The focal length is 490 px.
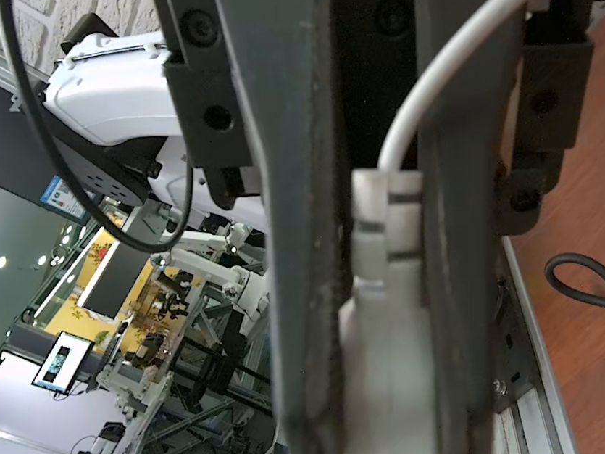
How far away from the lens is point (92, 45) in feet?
1.235

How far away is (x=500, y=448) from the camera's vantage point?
0.374 meters

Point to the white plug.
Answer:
[389,389]

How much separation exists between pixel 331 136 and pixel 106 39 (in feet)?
1.128

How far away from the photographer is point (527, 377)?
1.204 ft

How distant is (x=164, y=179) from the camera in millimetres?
377

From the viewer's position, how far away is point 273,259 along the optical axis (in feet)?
0.254

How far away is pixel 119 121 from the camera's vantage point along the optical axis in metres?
0.345

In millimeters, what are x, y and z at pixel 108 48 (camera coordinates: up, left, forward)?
(115, 127, 367)

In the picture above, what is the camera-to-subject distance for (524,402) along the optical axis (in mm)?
370

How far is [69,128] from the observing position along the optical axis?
373 mm

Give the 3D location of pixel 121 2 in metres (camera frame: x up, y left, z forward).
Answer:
(0.270, 0.222, 0.684)

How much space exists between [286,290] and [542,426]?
0.352 meters

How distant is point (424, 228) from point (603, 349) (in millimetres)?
318
